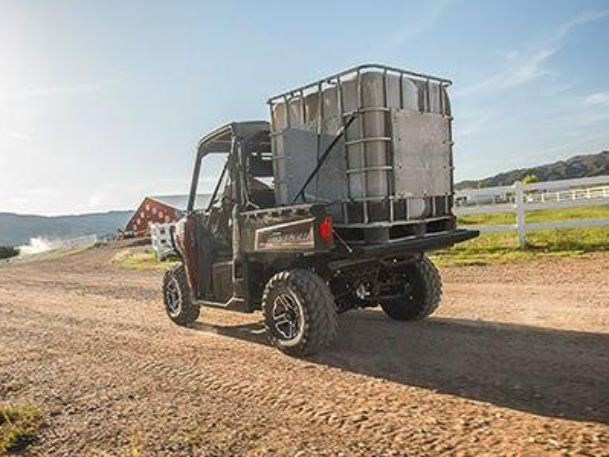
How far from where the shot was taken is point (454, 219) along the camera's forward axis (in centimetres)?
697

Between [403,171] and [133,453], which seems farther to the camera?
[403,171]

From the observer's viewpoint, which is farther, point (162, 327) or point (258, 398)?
point (162, 327)

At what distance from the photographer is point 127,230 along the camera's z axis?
52.5 meters

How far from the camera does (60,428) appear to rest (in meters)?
3.90

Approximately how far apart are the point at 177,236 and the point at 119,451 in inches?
190

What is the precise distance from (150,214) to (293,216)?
162 feet

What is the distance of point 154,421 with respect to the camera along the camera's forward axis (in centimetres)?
397

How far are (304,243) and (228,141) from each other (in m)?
2.54

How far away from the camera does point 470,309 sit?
765 cm

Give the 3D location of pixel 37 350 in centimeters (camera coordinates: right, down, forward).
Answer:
(-384, 175, 660)

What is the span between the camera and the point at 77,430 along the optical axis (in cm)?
385

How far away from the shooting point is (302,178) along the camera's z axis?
6.23 metres

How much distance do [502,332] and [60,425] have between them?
503cm

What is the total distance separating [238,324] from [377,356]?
2.93m

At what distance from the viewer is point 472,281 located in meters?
9.93

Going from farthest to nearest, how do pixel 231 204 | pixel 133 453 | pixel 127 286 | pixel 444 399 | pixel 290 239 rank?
pixel 127 286
pixel 231 204
pixel 290 239
pixel 444 399
pixel 133 453

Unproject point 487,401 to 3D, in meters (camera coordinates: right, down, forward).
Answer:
(1.49, 1.42, 4.13)

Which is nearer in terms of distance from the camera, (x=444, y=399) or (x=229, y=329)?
(x=444, y=399)

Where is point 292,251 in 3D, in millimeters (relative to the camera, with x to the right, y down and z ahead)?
(-158, 272, 5751)

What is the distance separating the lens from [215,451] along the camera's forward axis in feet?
11.1

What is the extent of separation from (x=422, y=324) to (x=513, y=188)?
7.74 meters

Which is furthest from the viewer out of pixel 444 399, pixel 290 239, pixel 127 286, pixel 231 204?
pixel 127 286
